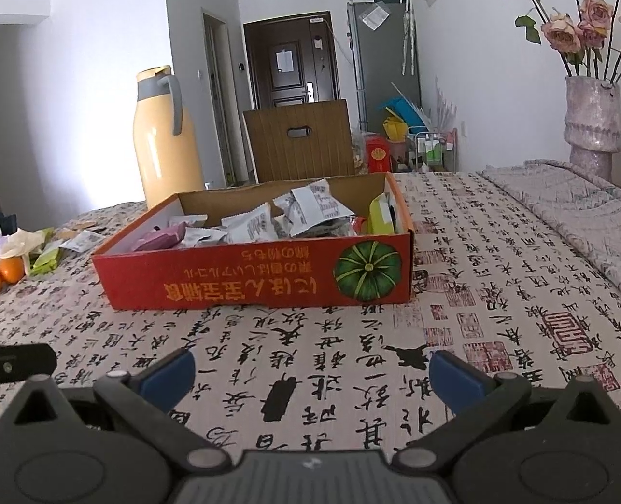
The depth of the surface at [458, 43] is 158 cm.
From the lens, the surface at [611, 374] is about 18 cm away.
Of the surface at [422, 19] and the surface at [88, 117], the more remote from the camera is the surface at [88, 117].
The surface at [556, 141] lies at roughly 86 cm from the camera.
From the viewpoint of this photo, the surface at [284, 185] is 50 cm away.
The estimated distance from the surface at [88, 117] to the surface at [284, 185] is 315 cm.
